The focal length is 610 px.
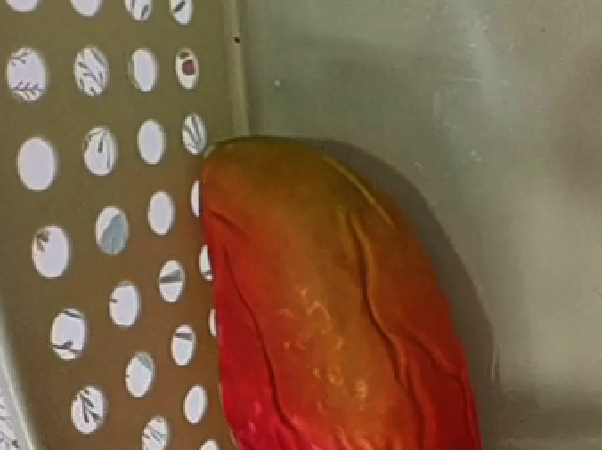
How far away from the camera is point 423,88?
13.5 centimetres

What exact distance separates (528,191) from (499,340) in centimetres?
3.8

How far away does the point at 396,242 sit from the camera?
0.12 m

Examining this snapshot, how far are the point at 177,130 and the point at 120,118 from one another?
0.02m

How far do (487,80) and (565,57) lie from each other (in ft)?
0.06

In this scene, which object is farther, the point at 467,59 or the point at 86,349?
the point at 467,59

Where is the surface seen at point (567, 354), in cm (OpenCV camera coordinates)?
(6.4, 3.3, 13.7)

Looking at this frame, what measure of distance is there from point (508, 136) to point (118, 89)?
0.276 ft

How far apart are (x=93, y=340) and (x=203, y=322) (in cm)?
3.6

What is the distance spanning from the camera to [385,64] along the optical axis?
137 millimetres

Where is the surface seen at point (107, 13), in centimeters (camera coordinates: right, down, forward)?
(-3.7, -4.0, 10.7)

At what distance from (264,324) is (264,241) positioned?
1.6 cm

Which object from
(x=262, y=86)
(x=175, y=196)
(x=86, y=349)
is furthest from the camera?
(x=262, y=86)

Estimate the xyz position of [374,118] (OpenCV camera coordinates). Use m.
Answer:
(0.017, -0.025, 0.141)

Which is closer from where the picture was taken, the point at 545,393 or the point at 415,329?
the point at 415,329

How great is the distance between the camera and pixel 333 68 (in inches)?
5.57

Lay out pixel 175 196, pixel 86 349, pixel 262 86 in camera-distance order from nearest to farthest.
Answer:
pixel 86 349 < pixel 175 196 < pixel 262 86

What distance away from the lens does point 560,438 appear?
142 mm

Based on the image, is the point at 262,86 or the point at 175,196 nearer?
the point at 175,196

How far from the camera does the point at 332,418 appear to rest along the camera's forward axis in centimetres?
10.7

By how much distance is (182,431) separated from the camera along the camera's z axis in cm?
12.8

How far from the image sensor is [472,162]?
135 millimetres

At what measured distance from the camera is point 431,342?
0.368ft
